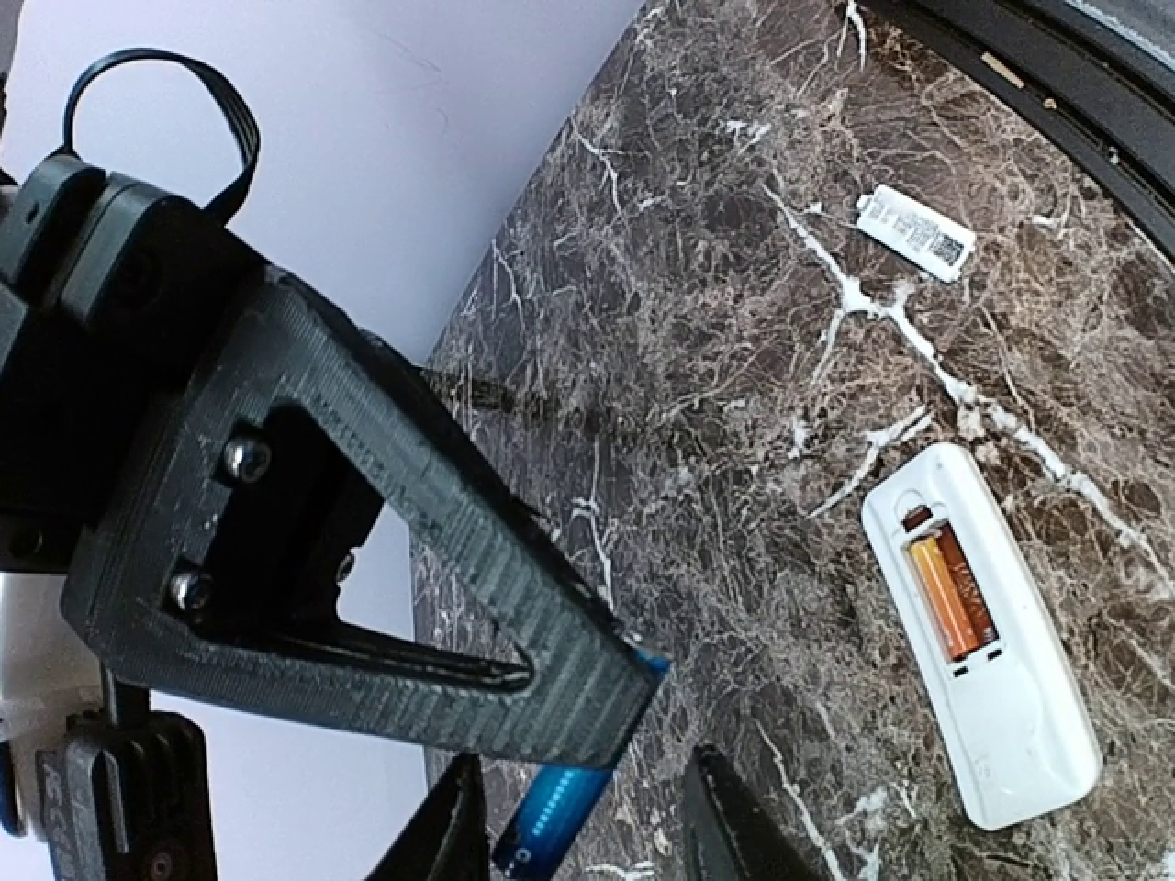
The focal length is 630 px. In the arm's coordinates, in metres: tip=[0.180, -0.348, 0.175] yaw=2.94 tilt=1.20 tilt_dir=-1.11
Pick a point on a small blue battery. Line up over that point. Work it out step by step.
Small blue battery: pixel (560, 799)
Where the gripper would land: (966, 702)
Offset right in the image: about 0.010 m, after correcting for the viewing angle (in raw pixels, the point is left of the landing spot)
Offset up in the image: about -0.002 m
Image right, in the arm's axes = (cos(yaw), sin(yaw)) = (cos(2.94), sin(2.94)) = (-0.980, 0.200)
Image up, in the arm's axes = (-sin(yaw), cos(yaw)) = (-0.200, -0.980)
Move = offset right * image right + offset up * image up = 0.010 * (-0.980, 0.200) + (-0.002) * (-0.200, -0.980) = (-0.009, 0.004) m
Goal = tip + move = (0.180, -0.348) + (-0.009, 0.004) = (0.171, -0.344) m
Length of the move = sqrt((-0.009)^2 + 0.004^2) = 0.010 m
Lined up before moving (within 0.02 m)? 0.010 < 0.02, so yes
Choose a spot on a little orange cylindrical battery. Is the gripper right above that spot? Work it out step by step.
Little orange cylindrical battery: pixel (948, 610)
Where the gripper would land: (966, 702)
Offset right in the image: about -0.002 m
Offset up in the image: about 0.031 m
Image right, in the arm's axes = (cos(yaw), sin(yaw)) = (cos(2.94), sin(2.94)) = (-0.980, 0.200)
Image up, in the arm's axes = (-sin(yaw), cos(yaw)) = (-0.200, -0.980)
Move = offset right * image right + offset up * image up = -0.002 * (-0.980, 0.200) + 0.031 * (-0.200, -0.980) = (-0.004, -0.031) m
Goal = tip + move = (0.180, -0.348) + (-0.004, -0.031) = (0.176, -0.379) m
Length of the move = sqrt((-0.004)^2 + (-0.031)^2) = 0.031 m
Lined up (within 0.02 m)? 0.031 >= 0.02, so no
